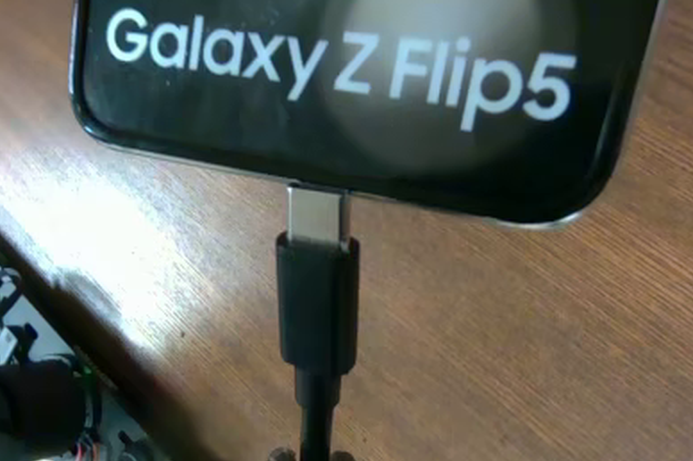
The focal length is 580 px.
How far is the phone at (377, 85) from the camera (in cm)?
7.1
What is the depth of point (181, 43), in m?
0.073
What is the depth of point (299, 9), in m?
0.068
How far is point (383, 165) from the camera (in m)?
0.067
